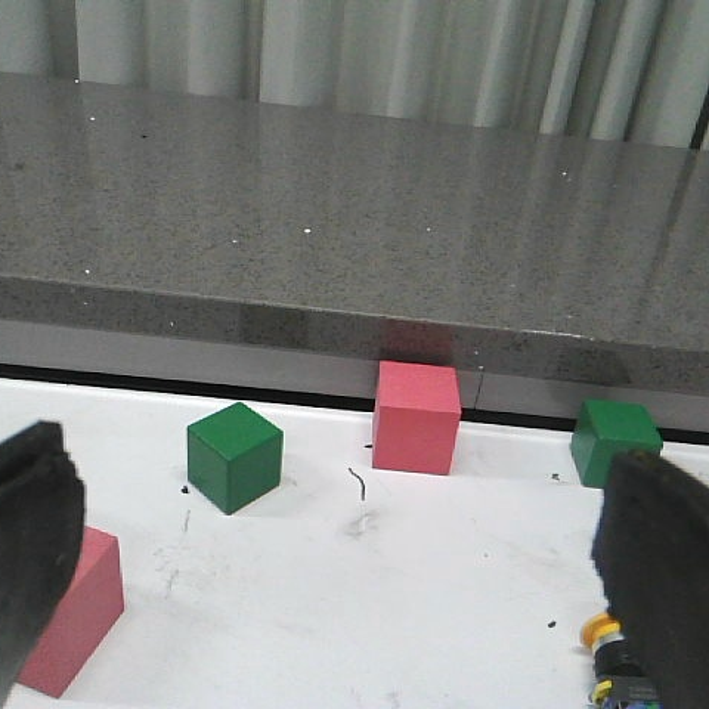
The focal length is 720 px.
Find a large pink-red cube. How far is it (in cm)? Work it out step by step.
Pixel: (417, 417)
Endpoints: (411, 470), (422, 365)
Span in pixels = sqrt((422 - 411)^2 + (470 - 365)^2) = 106 px
True span ≈ 8.0 cm
Distance from the camera = focal length * true span / span in pixels = 720 * 8.0 / 106 = 54.3 cm
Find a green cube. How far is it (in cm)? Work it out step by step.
Pixel: (235, 446)
Endpoints: (191, 481), (279, 428)
Span in pixels = sqrt((279 - 191)^2 + (481 - 428)^2) = 103 px
True span ≈ 7.2 cm
Distance from the camera = focal length * true span / span in pixels = 720 * 7.2 / 103 = 50.3 cm
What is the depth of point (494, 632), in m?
0.432
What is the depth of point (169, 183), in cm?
76.0
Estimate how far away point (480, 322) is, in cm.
56.6
